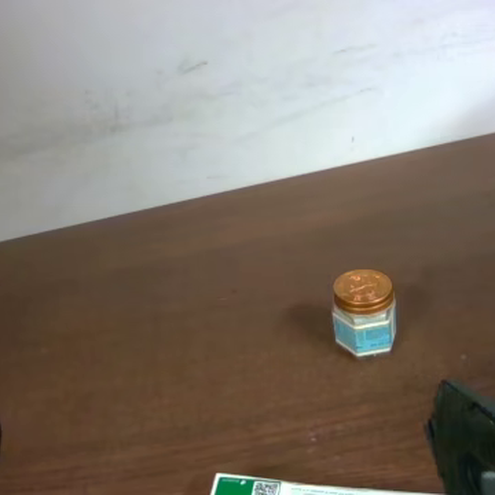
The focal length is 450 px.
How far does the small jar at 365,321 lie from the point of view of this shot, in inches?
12 in

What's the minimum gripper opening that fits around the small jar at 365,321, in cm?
4 cm

